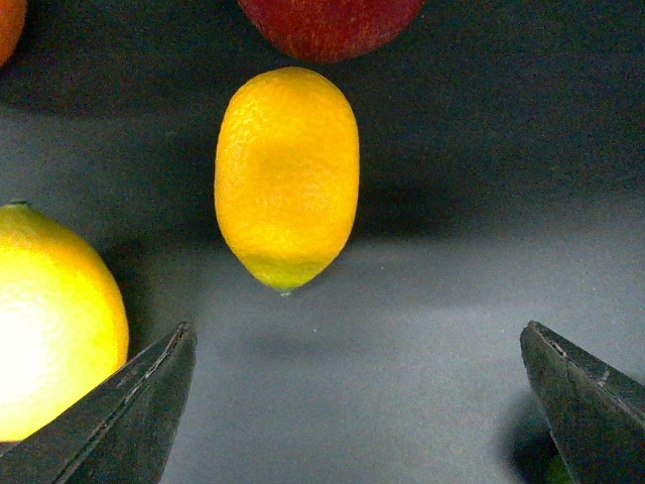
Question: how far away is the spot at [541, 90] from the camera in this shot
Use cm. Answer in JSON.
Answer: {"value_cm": 16.5}

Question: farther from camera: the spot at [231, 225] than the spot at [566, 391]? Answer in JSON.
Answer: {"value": true}

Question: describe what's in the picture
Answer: A yellow lemon-like fruit lies on a dark grey surface between two dark gripper fingers, with a larger yellow object at left, a red one at the top, and bits of orange and green objects at the corners.

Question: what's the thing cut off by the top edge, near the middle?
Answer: a dark red, rounded fruit-like object

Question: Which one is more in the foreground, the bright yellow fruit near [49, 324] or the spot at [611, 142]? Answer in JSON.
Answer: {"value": "bright yellow fruit near [49, 324]"}

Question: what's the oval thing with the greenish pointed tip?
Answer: looks like a lemon

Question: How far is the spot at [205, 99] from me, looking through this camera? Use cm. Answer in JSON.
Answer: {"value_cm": 16.8}

